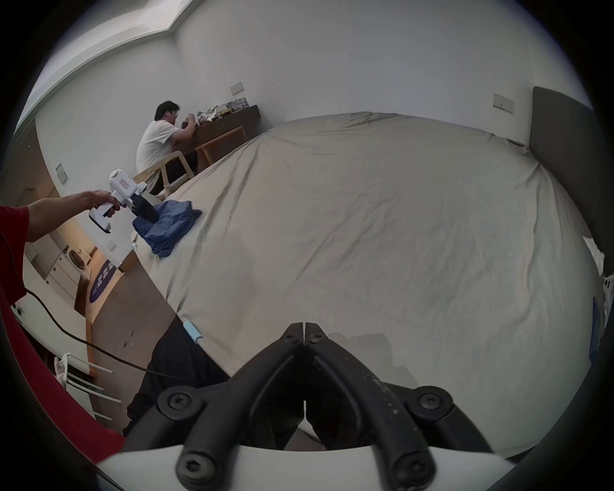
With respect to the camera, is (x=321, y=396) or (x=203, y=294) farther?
(x=203, y=294)

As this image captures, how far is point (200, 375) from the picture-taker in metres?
0.184

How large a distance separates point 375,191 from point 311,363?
1.206 ft

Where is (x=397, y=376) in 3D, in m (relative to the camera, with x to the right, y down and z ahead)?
(0.098, 0.140, 0.147)

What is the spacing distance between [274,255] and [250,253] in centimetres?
5.0

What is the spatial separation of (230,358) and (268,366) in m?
0.190

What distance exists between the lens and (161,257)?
1.307 feet

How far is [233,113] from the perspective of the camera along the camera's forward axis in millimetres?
1202

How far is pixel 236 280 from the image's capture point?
11.32 inches

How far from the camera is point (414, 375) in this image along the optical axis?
141 millimetres

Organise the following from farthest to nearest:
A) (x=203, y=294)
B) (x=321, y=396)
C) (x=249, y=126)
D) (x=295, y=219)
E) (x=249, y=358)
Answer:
1. (x=249, y=126)
2. (x=295, y=219)
3. (x=203, y=294)
4. (x=249, y=358)
5. (x=321, y=396)

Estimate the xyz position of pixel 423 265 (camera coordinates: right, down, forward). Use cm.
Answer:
(16.7, 2.8, 22.7)

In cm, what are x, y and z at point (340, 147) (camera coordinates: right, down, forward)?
(12.0, -36.2, 59.5)

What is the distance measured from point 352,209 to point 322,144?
46.6cm

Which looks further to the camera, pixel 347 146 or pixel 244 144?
pixel 244 144

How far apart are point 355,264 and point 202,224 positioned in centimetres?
40.6

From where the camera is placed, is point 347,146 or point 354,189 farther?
point 347,146

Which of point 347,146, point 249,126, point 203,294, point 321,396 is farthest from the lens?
point 249,126

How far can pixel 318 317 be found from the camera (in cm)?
21.8

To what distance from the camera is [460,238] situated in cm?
23.6

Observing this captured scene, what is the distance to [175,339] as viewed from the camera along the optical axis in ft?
0.738

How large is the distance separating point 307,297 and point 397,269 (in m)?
0.131

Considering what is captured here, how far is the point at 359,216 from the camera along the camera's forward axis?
0.323m
